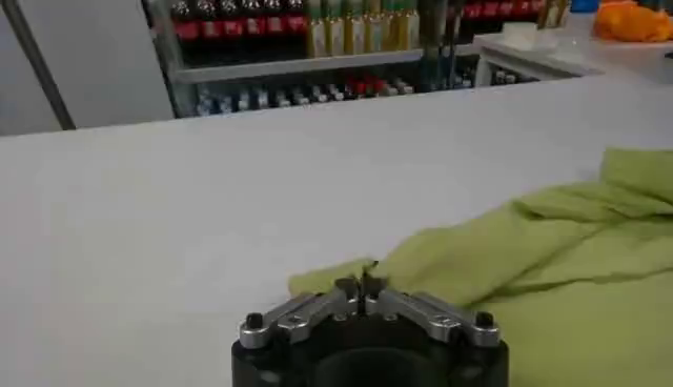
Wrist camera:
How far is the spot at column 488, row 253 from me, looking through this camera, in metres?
The depth is 0.269 m.
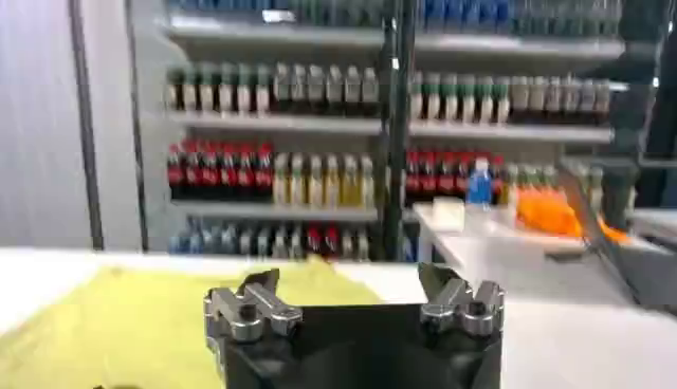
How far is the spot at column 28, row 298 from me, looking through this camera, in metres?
The depth is 0.432 m.
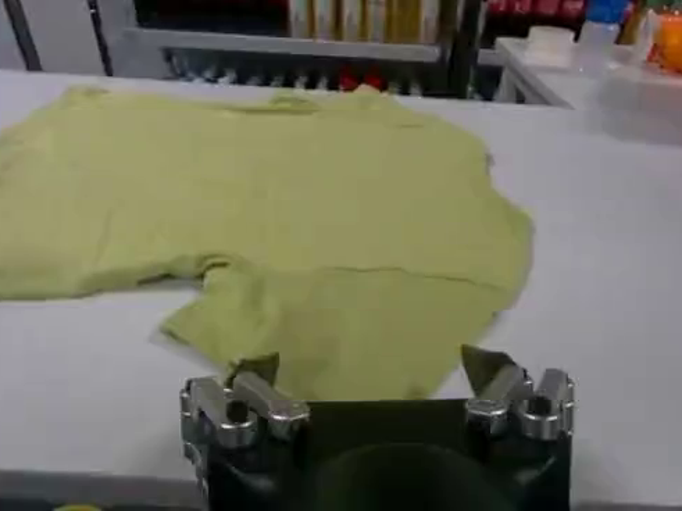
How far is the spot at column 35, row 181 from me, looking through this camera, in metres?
The depth is 0.423 m.
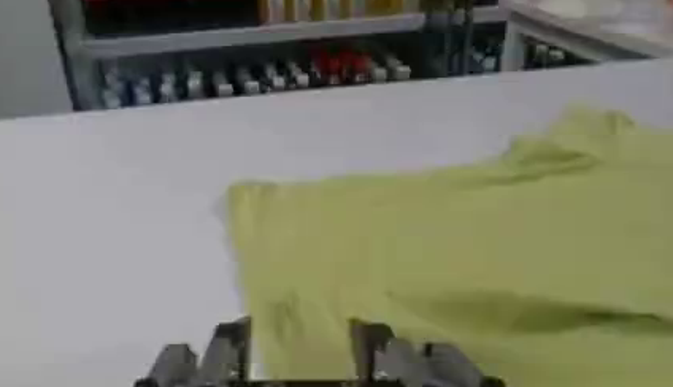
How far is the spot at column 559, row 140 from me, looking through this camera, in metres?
The depth is 0.545 m.
